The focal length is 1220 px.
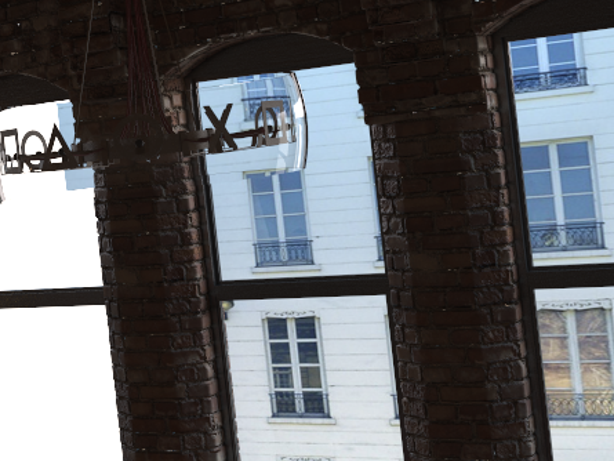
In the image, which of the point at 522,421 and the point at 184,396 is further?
the point at 184,396

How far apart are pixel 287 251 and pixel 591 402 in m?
1.45

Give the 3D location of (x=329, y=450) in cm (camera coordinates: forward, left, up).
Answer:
(553, -9, -97)

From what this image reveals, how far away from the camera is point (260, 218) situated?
219 inches

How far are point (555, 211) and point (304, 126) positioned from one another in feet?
7.41

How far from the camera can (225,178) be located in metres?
2.73

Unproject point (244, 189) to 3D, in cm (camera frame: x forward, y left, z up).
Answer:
(558, 28, 19)

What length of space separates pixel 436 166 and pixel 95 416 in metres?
2.24

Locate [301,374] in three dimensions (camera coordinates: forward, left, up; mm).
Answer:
(5541, 27, -641)

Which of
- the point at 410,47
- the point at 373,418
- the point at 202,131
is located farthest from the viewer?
the point at 373,418

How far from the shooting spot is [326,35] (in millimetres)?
5048

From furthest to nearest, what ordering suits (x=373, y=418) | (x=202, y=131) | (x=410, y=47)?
(x=373, y=418)
(x=410, y=47)
(x=202, y=131)

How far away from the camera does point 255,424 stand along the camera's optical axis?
5677mm

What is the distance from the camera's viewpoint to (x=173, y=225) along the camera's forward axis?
18.3 feet

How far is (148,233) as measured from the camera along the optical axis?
560 centimetres

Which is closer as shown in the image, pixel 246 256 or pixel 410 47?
pixel 410 47

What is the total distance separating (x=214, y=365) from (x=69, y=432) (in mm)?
959

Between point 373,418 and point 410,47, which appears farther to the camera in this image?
point 373,418

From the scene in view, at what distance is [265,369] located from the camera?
5.62 meters

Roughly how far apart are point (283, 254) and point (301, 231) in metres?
0.14

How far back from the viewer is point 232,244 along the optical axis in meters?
5.64

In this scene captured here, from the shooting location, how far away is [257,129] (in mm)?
2765

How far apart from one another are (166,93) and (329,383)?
119 inches
